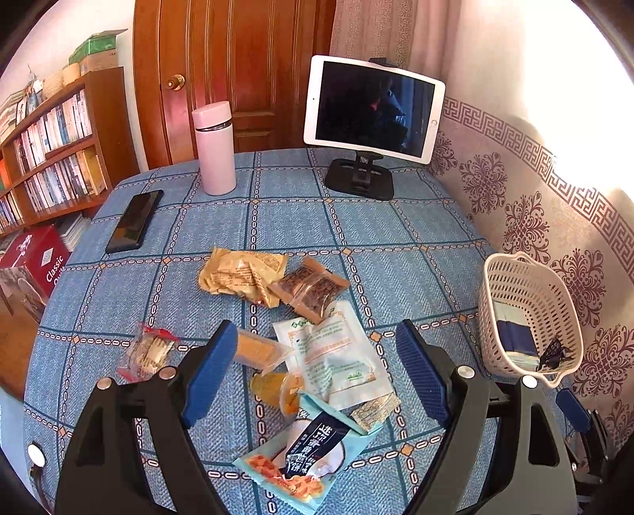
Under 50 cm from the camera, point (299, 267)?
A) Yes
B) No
A
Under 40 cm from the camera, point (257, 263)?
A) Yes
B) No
A
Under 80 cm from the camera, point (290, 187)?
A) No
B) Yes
B
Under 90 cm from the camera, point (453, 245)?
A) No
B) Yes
B
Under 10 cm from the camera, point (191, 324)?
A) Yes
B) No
B
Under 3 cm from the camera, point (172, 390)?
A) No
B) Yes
A
